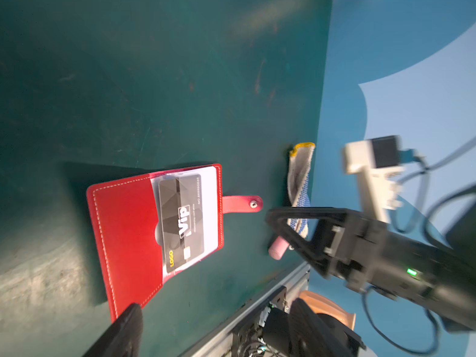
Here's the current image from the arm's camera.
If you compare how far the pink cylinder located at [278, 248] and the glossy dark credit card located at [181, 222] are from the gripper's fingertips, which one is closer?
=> glossy dark credit card
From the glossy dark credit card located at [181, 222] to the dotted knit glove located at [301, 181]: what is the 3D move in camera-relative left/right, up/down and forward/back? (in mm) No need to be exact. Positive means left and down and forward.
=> -195, -42, +179
